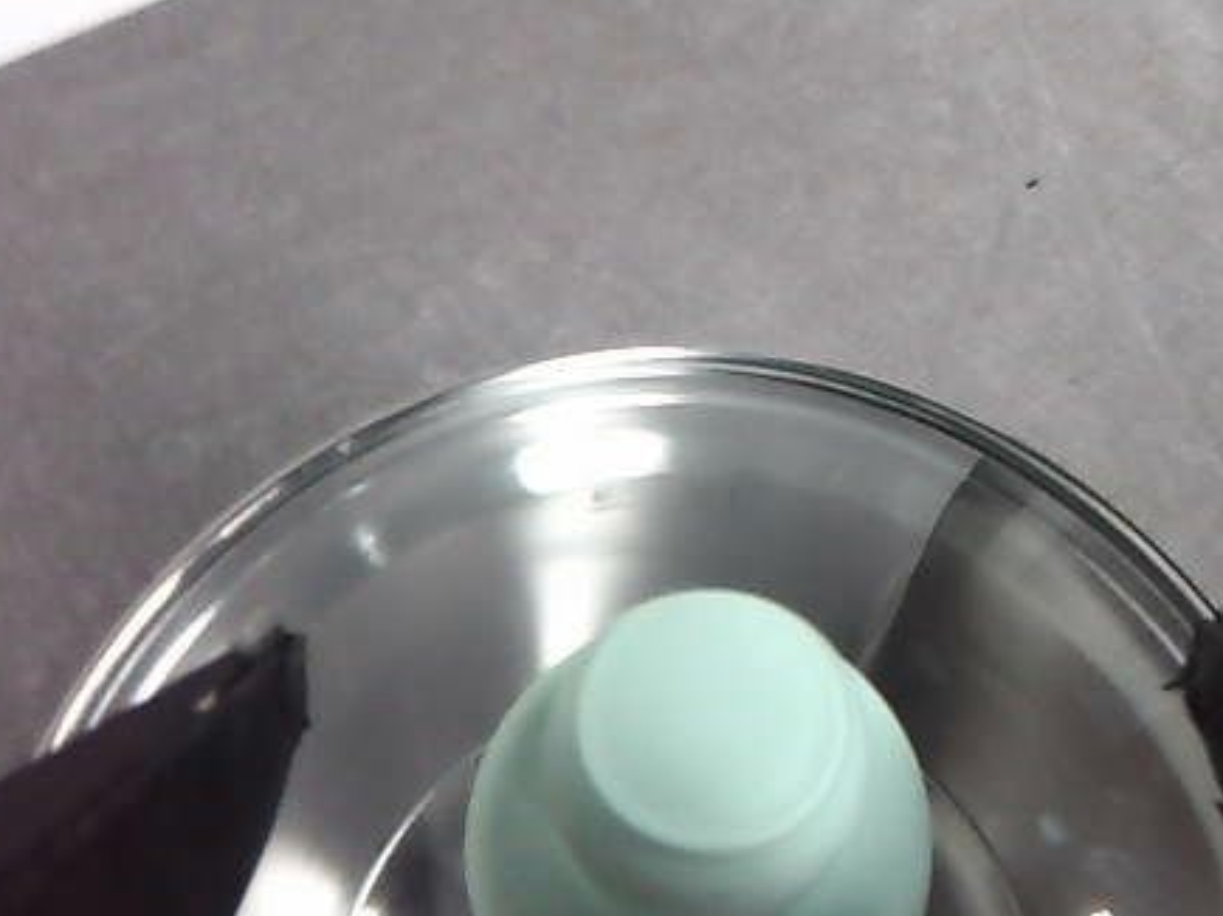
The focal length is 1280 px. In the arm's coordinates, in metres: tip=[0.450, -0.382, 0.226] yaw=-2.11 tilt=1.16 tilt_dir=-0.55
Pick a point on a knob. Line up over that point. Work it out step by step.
Knob: pixel (703, 818)
Where the gripper would land: (761, 676)
Gap right in the image ~ -0.005 m
Gap up in the image ~ -0.013 m
Image right, in the arm's axes = (cos(yaw), sin(yaw)) = (cos(-2.11), sin(-2.11)) = (-0.513, -0.858)
Image up, in the arm's axes = (-sin(yaw), cos(yaw)) = (0.858, -0.513)
Move = gap right * image right + gap up * image up = -0.005 * (-0.513, -0.858) + (-0.013) * (0.858, -0.513) = (-0.009, 0.011) m
Target = tip + move = (0.450, -0.382) + (-0.009, 0.011) = (0.441, -0.371) m
Distance to move = sqrt((-0.009)**2 + 0.011**2) = 0.014 m
Lined up already (within 0.02 m)? 0.014 < 0.02, so yes
